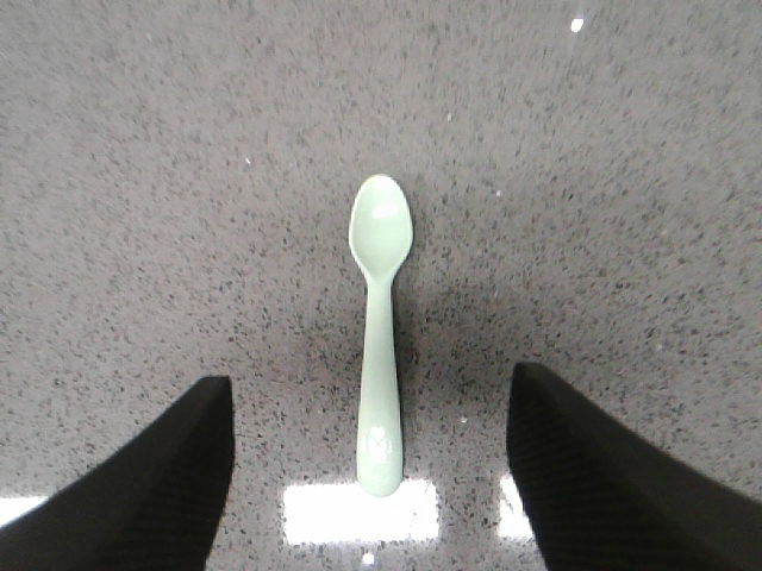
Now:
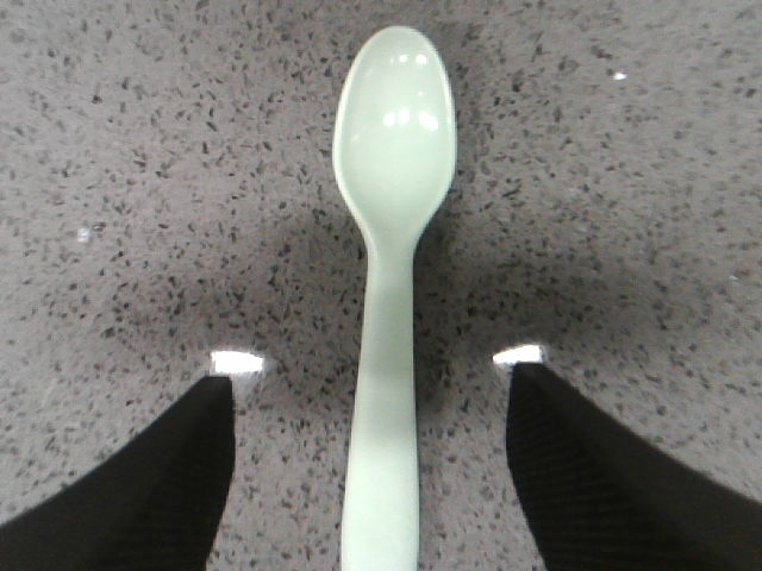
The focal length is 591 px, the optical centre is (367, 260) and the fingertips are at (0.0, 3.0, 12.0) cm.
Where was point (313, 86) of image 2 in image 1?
[340, 206]
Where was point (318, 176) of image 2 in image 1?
[343, 252]
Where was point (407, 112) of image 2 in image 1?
[385, 212]
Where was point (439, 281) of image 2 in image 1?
[409, 304]
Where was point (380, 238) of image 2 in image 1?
[372, 274]
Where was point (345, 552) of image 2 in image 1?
[359, 458]
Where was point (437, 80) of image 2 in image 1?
[399, 197]
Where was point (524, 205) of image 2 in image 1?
[453, 260]
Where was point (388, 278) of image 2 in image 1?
[378, 294]
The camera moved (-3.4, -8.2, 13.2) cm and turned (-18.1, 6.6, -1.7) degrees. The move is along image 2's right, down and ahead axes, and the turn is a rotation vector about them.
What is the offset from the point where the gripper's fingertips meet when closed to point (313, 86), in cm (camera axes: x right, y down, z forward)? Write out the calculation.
Match in image 1: (340, 206)
Lens distortion: small
Without the rotation = (340, 206) rotated by (18.1, -6.6, 1.7) degrees = (270, 1)
Disparity in y = 1 - 86 = -85 px
Pixels from centre = 1 - 260 = -259 px
Depth = (focal length · move down - pixels from centre · move ahead) / disparity = (591 · (-8.2) - (-259) · 13.2) / (-85) = (-4846.2 - (-3418.8)) / (-85) = -1427.4 / (-85) = 16.8 cm
Right of the camera = (x - centre x) · depth / focal length = (313 - 367) · 16.8 / 591 = -1.5 cm
Down from the camera = (y - centre y) · depth / focal length = (86 - 260) · 16.8 / 591 = -4.9 cm
From the fingertips = (right, down, depth) - fingertips = (-1.5, -4.9, 16.8) - (0.0, 3.0, 12.0) = (-1.5, -7.9, 4.8) cm
Between the fingers? no
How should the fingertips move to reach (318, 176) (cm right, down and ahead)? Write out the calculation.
Match in image 1: (343, 252)
Lens distortion: small
Without the rotation = (343, 252) rotated by (18.1, -6.6, 1.7) degrees = (273, 55)
Disparity in y = 55 - 176 = -121 px
Pixels from centre = 55 - 260 = -205 px
Depth = (focal length · move down - pixels from centre · move ahead) / disparity = (591 · (-8.2) - (-205) · 13.2) / (-121) = (-4846.2 - (-2706)) / (-121) = -2140.2 / (-121) = 17.7 cm
Right of the camera = (x - centre x) · depth / focal length = (318 - 367) · 17.7 / 591 = -1.5 cm
Down from the camera = (y - centre y) · depth / focal length = (176 - 260) · 17.7 / 591 = -2.5 cm
From the fingertips = (right, down, depth) - fingertips = (-1.5, -2.5, 17.7) - (0.0, 3.0, 12.0) = (-1.5, -5.5, 5.7) cm
Between the fingers? no
